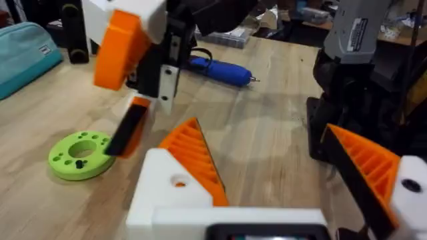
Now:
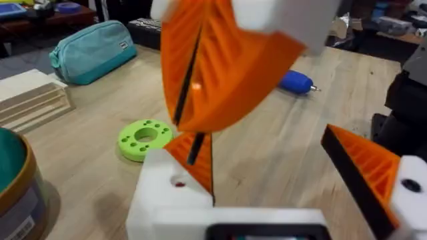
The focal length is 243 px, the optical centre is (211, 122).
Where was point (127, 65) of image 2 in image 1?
[52, 71]
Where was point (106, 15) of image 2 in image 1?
[22, 16]
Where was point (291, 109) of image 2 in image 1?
[234, 101]
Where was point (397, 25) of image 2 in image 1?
[318, 15]
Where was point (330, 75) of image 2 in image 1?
[266, 64]
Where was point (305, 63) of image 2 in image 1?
[243, 55]
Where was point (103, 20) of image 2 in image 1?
[18, 22]
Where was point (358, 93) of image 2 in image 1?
[292, 79]
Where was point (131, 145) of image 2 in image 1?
[65, 163]
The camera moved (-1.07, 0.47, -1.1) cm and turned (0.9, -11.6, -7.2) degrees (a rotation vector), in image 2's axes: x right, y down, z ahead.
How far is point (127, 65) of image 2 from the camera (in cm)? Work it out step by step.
Match in image 1: (52, 71)
Lens distortion: small
With the camera's turn undone = (52, 71) rotated by (-0.9, 11.6, 7.2) degrees = (121, 65)
Parallax in x = 121 - 127 = -6 px, too small to triangulate
Depth: about 64.4 cm
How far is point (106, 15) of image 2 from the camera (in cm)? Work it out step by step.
Match in image 1: (22, 16)
Lens distortion: small
With the camera's turn undone = (22, 16) rotated by (-0.9, 11.6, 7.2) degrees = (104, 15)
Parallax in x = 104 - 106 = -2 px, too small to triangulate
Depth: about 247.9 cm
